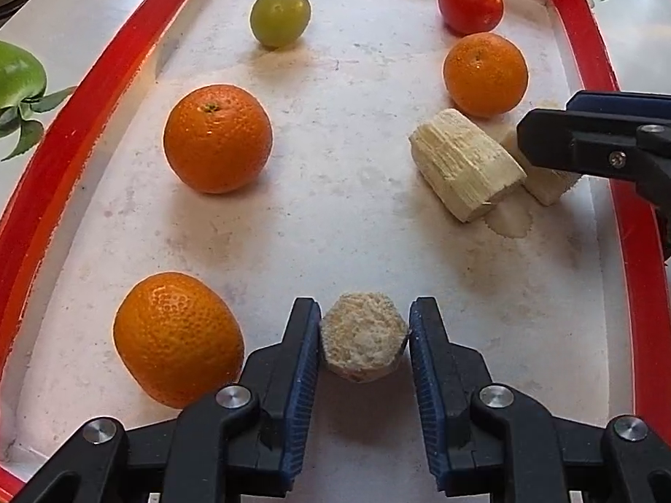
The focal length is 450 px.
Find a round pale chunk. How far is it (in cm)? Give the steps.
Position in the image: (363, 330)
Opposite edges: (364, 292), (364, 382)
Size in pixels = 382 - 292 = 90 px
True size ≈ 2.4 cm
Distance = focal length · true size / size in pixels = 450 · 2.4 / 90 = 12.0 cm
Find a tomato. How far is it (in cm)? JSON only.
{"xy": [468, 1], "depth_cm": 19.7}
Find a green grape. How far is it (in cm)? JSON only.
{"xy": [282, 11], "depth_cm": 17.8}
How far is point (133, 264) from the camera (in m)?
0.13
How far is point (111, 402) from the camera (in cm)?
10.8
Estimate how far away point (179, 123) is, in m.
0.13
